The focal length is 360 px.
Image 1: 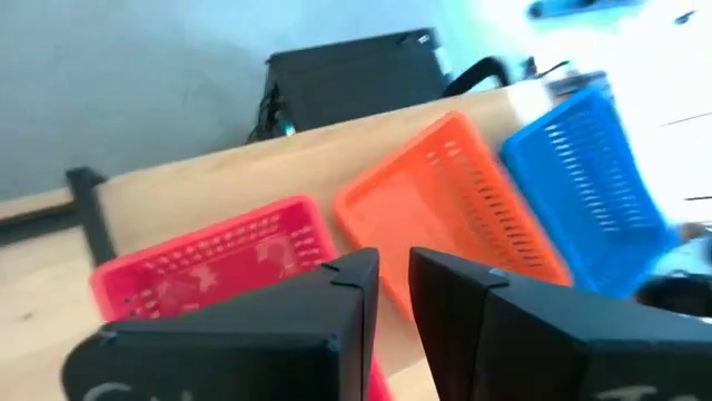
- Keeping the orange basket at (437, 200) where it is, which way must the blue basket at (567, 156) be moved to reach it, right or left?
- left
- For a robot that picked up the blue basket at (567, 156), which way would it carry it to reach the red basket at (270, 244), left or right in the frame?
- left
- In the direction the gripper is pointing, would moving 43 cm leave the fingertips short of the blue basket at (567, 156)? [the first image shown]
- no
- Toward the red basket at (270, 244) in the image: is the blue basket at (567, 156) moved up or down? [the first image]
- down
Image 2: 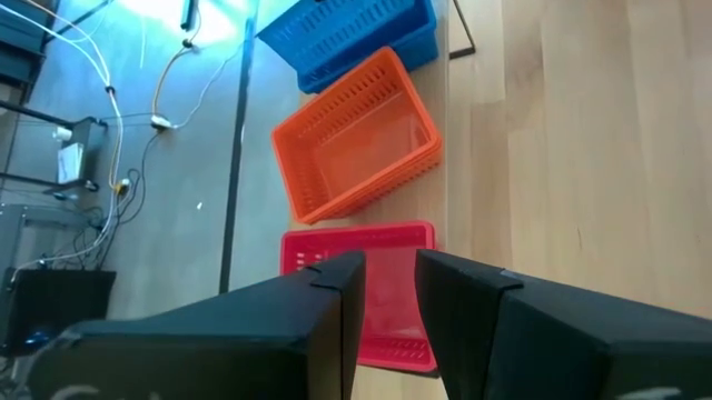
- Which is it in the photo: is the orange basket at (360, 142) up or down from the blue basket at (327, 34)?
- down
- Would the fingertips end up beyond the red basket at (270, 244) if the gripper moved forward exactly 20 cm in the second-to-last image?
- yes
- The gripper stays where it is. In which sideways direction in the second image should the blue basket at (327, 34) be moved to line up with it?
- right
